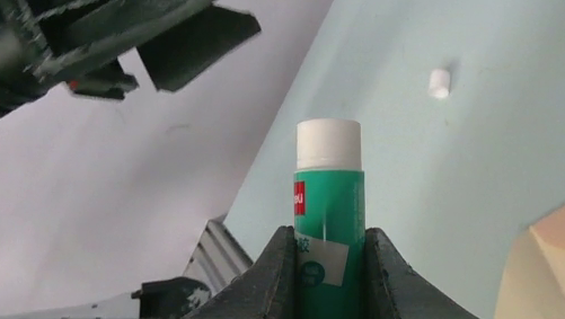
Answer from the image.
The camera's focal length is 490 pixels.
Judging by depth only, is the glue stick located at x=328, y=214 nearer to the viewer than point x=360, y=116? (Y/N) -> Y.
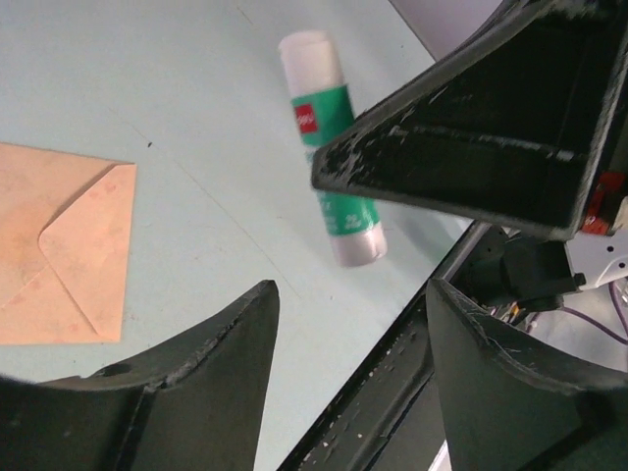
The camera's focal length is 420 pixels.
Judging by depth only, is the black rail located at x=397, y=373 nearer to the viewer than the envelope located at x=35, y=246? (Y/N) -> N.
